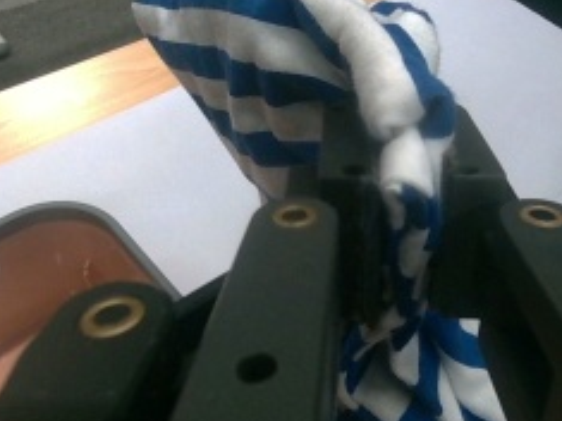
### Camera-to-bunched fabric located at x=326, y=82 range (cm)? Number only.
10.7

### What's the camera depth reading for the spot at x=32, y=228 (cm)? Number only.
29.0

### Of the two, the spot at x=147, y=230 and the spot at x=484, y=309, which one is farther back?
spot at x=147, y=230

